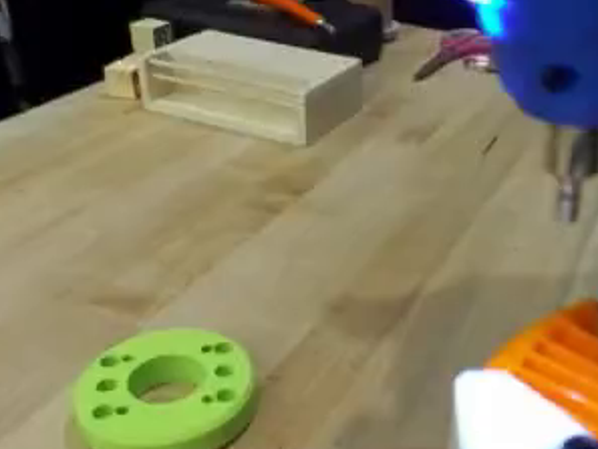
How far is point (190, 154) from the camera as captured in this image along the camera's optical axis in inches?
26.52

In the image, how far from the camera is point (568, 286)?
0.478 metres

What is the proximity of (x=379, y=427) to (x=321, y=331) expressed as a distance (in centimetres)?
8.8

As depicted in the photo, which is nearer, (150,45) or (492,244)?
(492,244)

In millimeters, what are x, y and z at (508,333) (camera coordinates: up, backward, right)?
(-67, -437, 129)

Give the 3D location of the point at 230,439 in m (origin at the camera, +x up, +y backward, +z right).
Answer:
(-0.107, -0.370, -0.033)

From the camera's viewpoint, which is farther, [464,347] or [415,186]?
[415,186]

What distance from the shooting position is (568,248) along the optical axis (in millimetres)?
519

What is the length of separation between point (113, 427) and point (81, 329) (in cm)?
11.5

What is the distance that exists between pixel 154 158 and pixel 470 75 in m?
0.393

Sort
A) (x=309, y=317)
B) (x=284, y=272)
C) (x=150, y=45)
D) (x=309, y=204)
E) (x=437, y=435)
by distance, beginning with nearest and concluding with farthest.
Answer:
1. (x=437, y=435)
2. (x=309, y=317)
3. (x=284, y=272)
4. (x=309, y=204)
5. (x=150, y=45)

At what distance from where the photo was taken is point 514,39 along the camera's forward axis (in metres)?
0.117

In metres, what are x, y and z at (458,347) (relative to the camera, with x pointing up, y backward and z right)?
(-0.074, -0.429, 0.095)

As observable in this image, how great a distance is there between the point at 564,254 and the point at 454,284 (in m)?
0.095

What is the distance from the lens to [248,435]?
0.377 meters

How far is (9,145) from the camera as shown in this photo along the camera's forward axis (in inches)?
27.35

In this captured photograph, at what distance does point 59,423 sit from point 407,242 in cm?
26.0

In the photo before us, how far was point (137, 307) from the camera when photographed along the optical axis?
478 mm

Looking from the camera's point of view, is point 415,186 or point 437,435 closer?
point 437,435

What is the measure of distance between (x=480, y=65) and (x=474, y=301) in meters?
0.486

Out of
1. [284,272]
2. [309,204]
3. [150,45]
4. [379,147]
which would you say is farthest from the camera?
[150,45]

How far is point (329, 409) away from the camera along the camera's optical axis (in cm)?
38.9

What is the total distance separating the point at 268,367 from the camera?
421 millimetres
